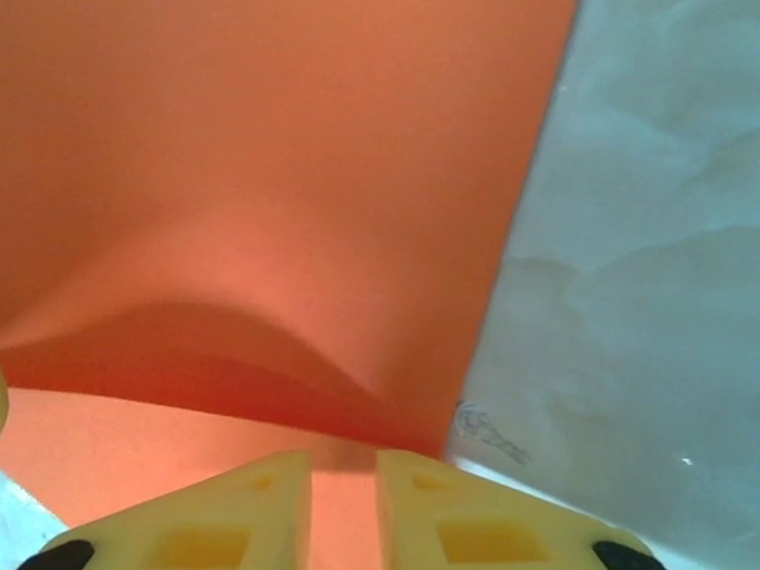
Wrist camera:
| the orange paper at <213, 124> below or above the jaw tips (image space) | above |
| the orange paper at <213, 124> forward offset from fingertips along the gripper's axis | 1.1 inches |
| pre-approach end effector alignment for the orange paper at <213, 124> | 0.8 inches left, 1.9 inches up |
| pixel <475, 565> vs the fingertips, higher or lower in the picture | lower |
